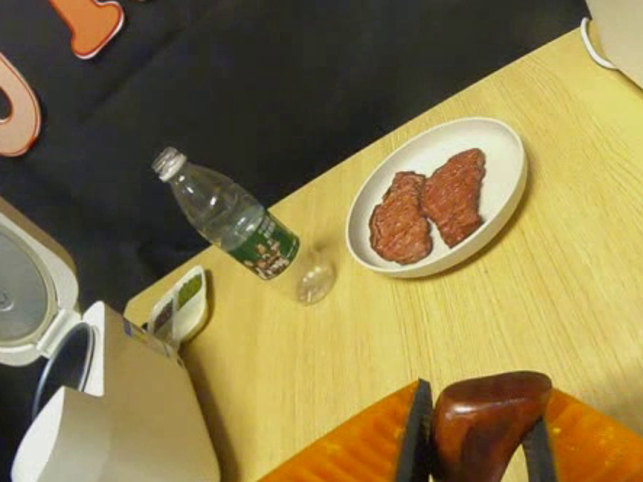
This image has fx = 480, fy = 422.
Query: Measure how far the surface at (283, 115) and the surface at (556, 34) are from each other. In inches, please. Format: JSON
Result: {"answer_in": 17.4}
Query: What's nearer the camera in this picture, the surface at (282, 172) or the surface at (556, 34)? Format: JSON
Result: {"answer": "surface at (556, 34)"}
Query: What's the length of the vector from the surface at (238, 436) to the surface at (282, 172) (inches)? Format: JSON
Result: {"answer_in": 19.5}
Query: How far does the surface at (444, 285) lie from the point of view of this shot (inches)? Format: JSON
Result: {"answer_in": 15.5}
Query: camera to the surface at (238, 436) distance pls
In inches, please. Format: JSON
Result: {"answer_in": 18.2}
